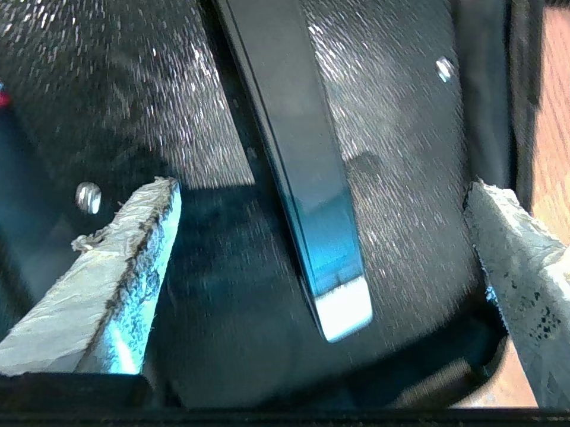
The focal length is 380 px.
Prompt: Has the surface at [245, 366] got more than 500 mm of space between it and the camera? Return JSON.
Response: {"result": false}

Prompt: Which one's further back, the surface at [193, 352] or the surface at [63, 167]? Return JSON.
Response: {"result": "surface at [193, 352]"}

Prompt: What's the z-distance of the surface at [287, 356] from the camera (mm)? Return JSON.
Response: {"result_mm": 313}

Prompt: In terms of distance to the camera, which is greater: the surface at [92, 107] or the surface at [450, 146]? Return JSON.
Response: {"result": "surface at [450, 146]"}

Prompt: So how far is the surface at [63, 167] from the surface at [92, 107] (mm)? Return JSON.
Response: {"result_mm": 40}

